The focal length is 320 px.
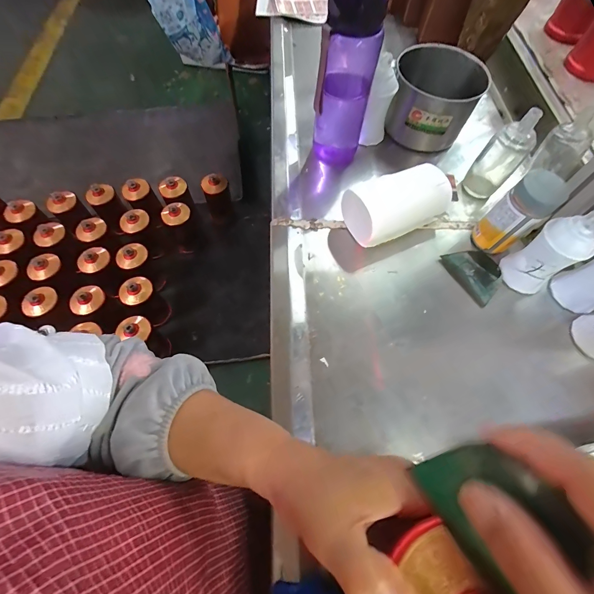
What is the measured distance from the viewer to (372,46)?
36.8 cm

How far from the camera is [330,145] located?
489mm

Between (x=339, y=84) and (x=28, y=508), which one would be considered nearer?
(x=28, y=508)

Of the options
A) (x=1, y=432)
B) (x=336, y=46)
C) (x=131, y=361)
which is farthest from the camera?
(x=336, y=46)

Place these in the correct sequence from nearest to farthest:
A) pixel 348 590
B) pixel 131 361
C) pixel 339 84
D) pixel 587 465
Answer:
1. pixel 587 465
2. pixel 348 590
3. pixel 131 361
4. pixel 339 84

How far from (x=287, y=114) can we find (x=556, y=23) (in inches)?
24.55

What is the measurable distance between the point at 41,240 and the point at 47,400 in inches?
38.43

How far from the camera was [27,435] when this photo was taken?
0.195 meters

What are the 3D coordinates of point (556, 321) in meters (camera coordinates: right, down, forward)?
(0.342, 0.033, 0.416)

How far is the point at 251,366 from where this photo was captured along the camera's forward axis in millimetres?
943

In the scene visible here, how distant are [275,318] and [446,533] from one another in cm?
25.5

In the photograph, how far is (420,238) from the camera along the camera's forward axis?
0.464 meters

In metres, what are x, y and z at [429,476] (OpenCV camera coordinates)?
(0.072, 0.097, 0.171)

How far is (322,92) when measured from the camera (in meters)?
0.410

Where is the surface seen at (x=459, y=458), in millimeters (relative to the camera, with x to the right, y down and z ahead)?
(83, 82, 160)

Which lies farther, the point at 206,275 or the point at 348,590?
the point at 206,275

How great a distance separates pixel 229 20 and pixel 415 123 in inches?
45.71

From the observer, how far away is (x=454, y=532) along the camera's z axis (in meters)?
0.159

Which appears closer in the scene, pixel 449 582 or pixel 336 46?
pixel 449 582

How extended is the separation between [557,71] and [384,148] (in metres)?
0.381

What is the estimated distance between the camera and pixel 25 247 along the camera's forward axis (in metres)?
0.935

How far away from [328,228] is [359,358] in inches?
7.58

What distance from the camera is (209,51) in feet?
3.254
